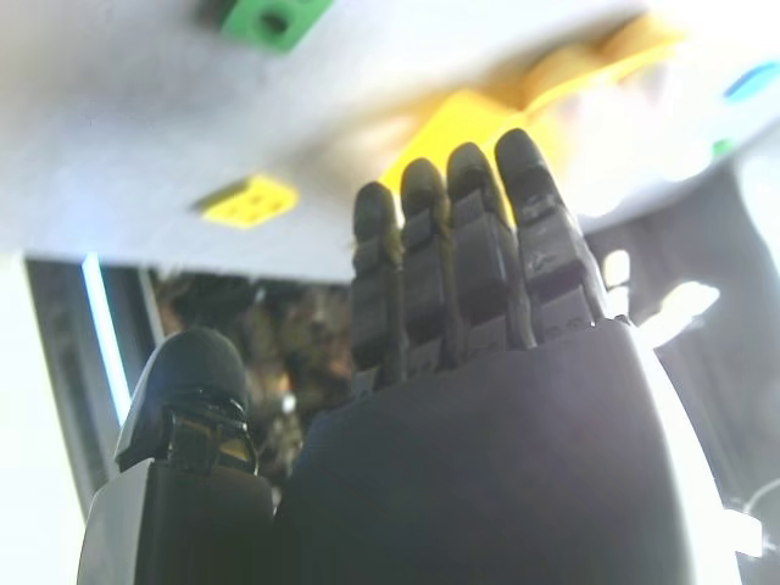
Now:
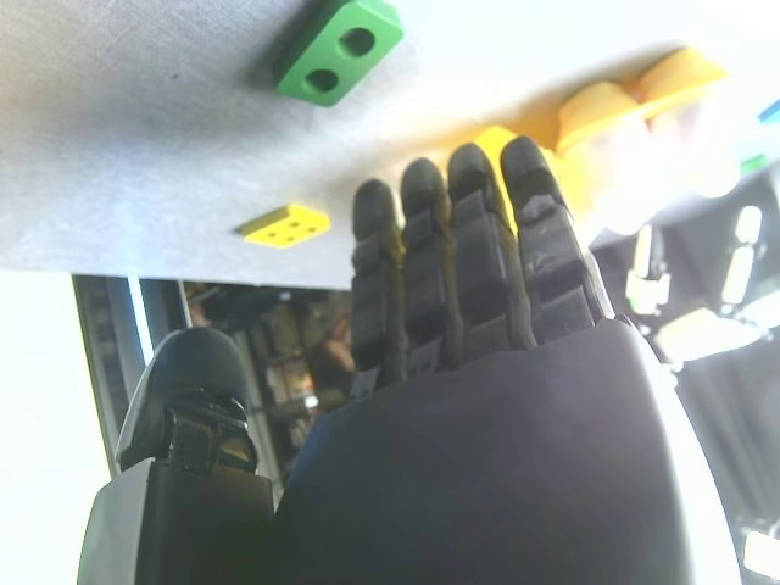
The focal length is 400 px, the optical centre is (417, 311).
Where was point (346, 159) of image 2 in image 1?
[307, 124]
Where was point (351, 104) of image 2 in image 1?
[306, 56]
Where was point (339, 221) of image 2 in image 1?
[306, 198]
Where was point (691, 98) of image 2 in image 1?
[656, 58]
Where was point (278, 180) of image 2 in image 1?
[235, 147]
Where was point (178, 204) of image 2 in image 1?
[128, 172]
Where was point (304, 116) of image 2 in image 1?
[256, 68]
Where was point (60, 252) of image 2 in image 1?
[1, 228]
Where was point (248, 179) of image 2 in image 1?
[202, 145]
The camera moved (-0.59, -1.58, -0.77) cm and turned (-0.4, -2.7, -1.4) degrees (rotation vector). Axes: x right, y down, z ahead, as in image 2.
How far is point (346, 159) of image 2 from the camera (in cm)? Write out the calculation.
Match in image 1: (307, 124)
Lens distortion: small
Corrected for the turn = (307, 124) rotated by (0.4, 2.7, 1.4) degrees = (331, 120)
Parallax in y = 120 - 159 = -39 px
Pixels from centre = 120 - 311 = -191 px
Depth = (focal length * move down - pixels from centre * move ahead) / parallax = (400 * (-1.58) - (-191) * (-0.77)) / (-39) = (-632 - 147.07) / (-39) = -779.07 / (-39) = 20.0 cm
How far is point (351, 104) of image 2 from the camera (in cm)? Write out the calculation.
Match in image 1: (306, 56)
Lens distortion: small
Corrected for the turn = (306, 56) rotated by (0.4, 2.7, 1.4) degrees = (332, 53)
Parallax in y = 53 - 104 = -51 px
Pixels from centre = 53 - 311 = -258 px
Depth = (focal length * move down - pixels from centre * move ahead) / parallax = (400 * (-1.58) - (-258) * (-0.77)) / (-51) = (-632 - 198.66) / (-51) = -830.66 / (-51) = 16.3 cm
